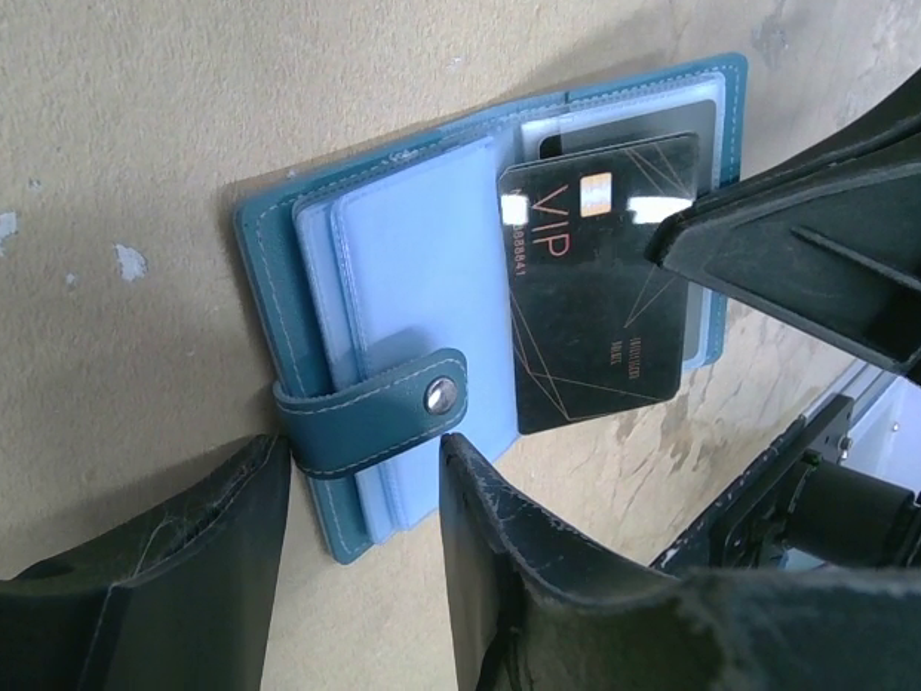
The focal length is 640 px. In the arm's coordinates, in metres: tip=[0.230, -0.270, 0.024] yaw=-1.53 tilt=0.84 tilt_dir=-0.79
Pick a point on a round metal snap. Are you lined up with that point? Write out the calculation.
Round metal snap: pixel (439, 393)
Where the gripper would land if it went straight down: (361, 449)
Gap right in the picture ≈ 0.020 m
Gap up in the picture ≈ 0.009 m
Picture right, in the arm's axes = (cos(yaw), sin(yaw)) = (cos(-1.53), sin(-1.53)) = (0.041, -0.999)
Picture up, in the arm's axes = (-sin(yaw), cos(yaw)) = (0.999, 0.041)
Move = gap right × picture right + gap up × picture up = 0.020 × (0.041, -0.999) + 0.009 × (0.999, 0.041) = (0.010, -0.020) m
Goal = tip + move = (0.230, -0.270) + (0.010, -0.020) = (0.240, -0.290) m
Distance to move = √(0.010² + (-0.020)²) = 0.022 m
Lined up (within 0.02 m)? 0.022 ≥ 0.02, so no
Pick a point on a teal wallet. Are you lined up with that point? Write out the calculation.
Teal wallet: pixel (370, 239)
Where the gripper would land if it went straight down: (361, 449)
Gap right in the picture ≈ 0.007 m
Gap up in the picture ≈ 0.047 m
Picture right, in the arm's axes = (cos(yaw), sin(yaw)) = (cos(-1.53), sin(-1.53)) = (0.041, -0.999)
Picture up, in the arm's axes = (-sin(yaw), cos(yaw)) = (0.999, 0.041)
Move = gap right × picture right + gap up × picture up = 0.007 × (0.041, -0.999) + 0.047 × (0.999, 0.041) = (0.047, -0.005) m
Goal = tip + move = (0.230, -0.270) + (0.047, -0.005) = (0.277, -0.275) m
Distance to move = √(0.047² + (-0.005)²) = 0.047 m
Lined up (within 0.02 m)? 0.047 ≥ 0.02, so no
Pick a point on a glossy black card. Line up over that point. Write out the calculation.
Glossy black card: pixel (583, 202)
Where the gripper would land if it went straight down: (361, 449)
Gap right in the picture ≈ 0.070 m
Gap up in the picture ≈ 0.052 m
Picture right, in the arm's axes = (cos(yaw), sin(yaw)) = (cos(-1.53), sin(-1.53)) = (0.041, -0.999)
Picture up, in the arm's axes = (-sin(yaw), cos(yaw)) = (0.999, 0.041)
Move = gap right × picture right + gap up × picture up = 0.070 × (0.041, -0.999) + 0.052 × (0.999, 0.041) = (0.055, -0.068) m
Goal = tip + move = (0.230, -0.270) + (0.055, -0.068) = (0.285, -0.338) m
Distance to move = √(0.055² + (-0.068)²) = 0.087 m
Lined up to begin with (within 0.02 m)? 0.087 ≥ 0.02, so no
